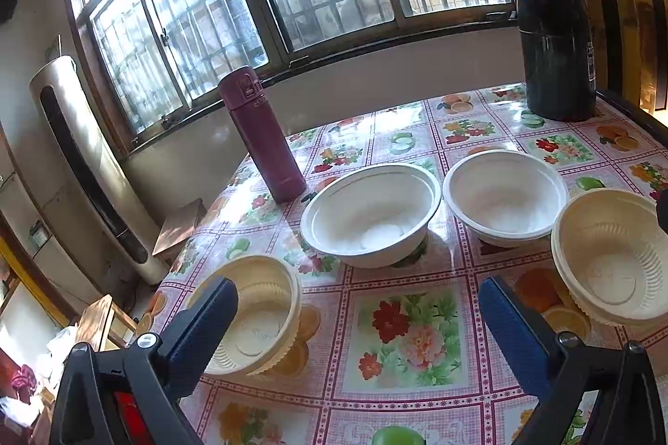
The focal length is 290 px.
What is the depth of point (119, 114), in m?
1.44
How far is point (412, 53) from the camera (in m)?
1.11
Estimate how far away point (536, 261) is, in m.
0.23
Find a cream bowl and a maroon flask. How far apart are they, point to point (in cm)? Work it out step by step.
Cream bowl: at (509, 197), depth: about 30.0 cm
Maroon flask: at (241, 90), depth: about 36.1 cm
Offset across the image: about 37.1 cm
Depth offset = 36.1 - 30.0 = 6.1 cm
Straight-line distance = sqrt(offset across the image^2 + depth offset^2) = sqrt(37.1^2 + 6.1^2) = 37.6 cm
